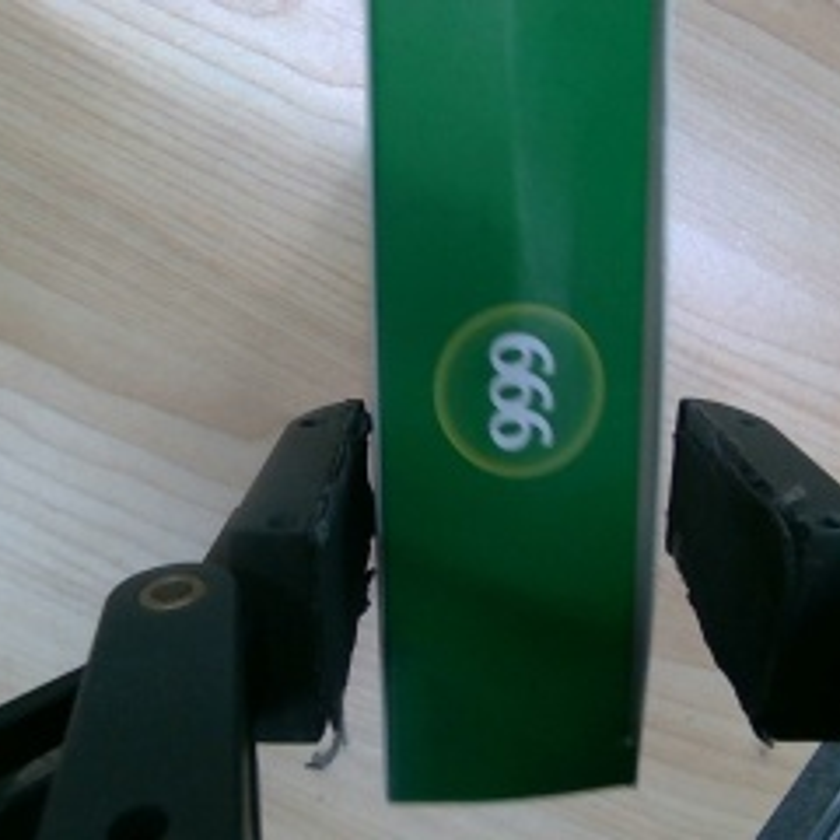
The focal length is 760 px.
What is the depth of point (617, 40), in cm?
7.5
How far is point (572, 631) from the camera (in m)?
0.082
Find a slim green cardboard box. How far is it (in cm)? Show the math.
Position in the image: (509, 78)
Opposite edges: (379, 400), (656, 400)
Span in the image = 656 − 379 = 277 px
Real span ≈ 2.9 cm
Distance = focal length × real span / span in the image = 760 × 2.9 / 277 = 8.0 cm
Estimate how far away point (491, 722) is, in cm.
8.4
